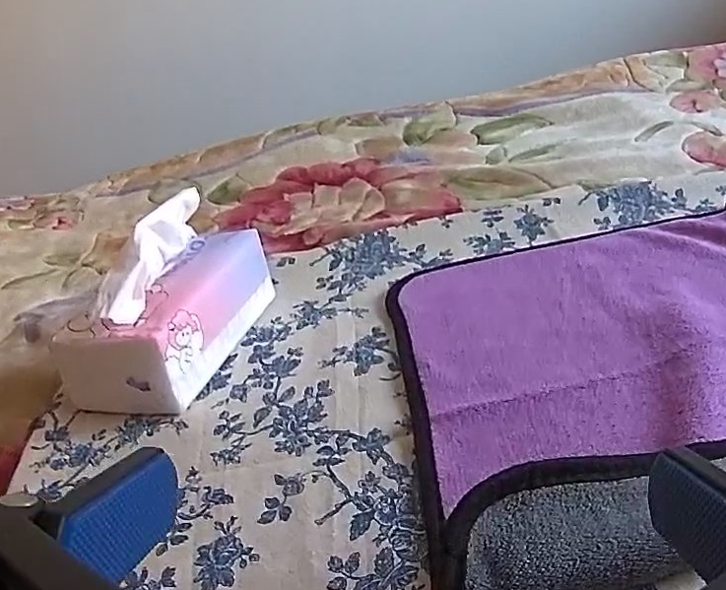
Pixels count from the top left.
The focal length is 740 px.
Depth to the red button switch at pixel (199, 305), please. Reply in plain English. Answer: I can't tell, because I don't see any red button switch.
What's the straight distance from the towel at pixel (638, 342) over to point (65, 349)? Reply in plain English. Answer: I get 31.1 centimetres.
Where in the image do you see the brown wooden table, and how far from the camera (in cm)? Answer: I don't see a brown wooden table.
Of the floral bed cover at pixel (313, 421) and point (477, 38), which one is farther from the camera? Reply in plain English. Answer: Point (477, 38) is the farther one.
